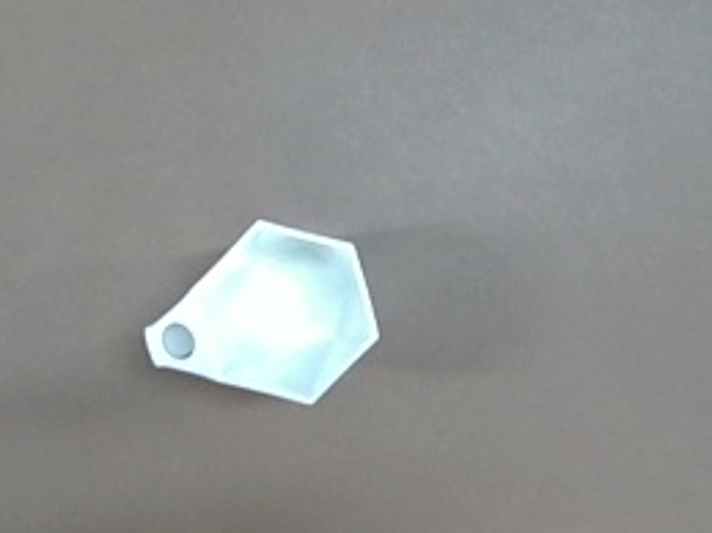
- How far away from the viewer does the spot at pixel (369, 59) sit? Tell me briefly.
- 57.8 centimeters or so.
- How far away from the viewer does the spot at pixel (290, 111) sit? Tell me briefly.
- 58.0 centimeters or so.
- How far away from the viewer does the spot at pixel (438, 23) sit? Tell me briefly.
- 57.7 centimeters or so.
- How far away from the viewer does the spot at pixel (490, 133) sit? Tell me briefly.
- 58.0 centimeters or so.
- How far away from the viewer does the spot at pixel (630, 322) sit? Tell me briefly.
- 58.4 centimeters or so.
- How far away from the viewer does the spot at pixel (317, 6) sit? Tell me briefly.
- 57.7 centimeters or so.
